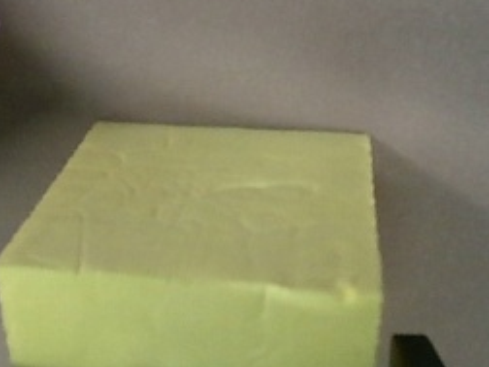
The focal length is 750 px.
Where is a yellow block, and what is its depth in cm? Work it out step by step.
Pixel: (191, 282)
Edge pixels: (4, 327), (374, 342)
Size in the image = √((374 − 4)² + (342 − 327)²) = 370 px
True size ≈ 6.1 cm
Distance from the camera = focal length × true size ÷ size in the image = 750 × 6.1 ÷ 370 = 12.4 cm
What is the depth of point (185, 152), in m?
0.16
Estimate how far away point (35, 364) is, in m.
0.13
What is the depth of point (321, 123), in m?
0.17
